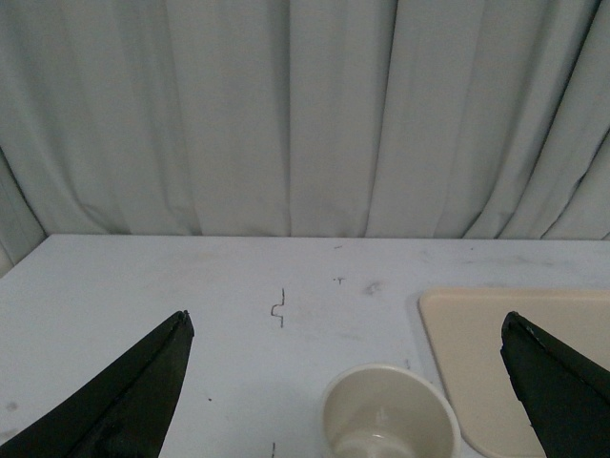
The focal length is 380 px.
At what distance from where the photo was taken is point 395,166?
0.52 m

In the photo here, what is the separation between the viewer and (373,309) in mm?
468

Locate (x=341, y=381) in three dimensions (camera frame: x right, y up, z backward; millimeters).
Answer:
(27, -108, -280)

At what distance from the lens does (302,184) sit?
0.53 m

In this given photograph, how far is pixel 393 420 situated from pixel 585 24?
48.0 cm

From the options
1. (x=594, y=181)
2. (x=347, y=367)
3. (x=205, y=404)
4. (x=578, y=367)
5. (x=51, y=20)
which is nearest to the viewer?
(x=578, y=367)

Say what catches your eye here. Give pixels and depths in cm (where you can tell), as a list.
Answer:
- plate [466,353]
- mug [389,415]: 31.6 cm

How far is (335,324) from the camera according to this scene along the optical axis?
445mm

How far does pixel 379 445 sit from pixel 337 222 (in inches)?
12.79

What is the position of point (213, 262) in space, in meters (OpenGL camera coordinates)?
(-0.131, -0.041, -0.547)

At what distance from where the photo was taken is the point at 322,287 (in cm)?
50.2

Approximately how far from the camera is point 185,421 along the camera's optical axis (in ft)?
1.11

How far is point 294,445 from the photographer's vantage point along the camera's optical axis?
322 millimetres

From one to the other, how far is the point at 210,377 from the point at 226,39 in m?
0.36

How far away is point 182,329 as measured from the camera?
0.09 metres

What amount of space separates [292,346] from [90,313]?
0.25 m

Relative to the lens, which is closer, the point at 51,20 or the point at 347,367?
the point at 347,367

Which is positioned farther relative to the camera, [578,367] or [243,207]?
[243,207]
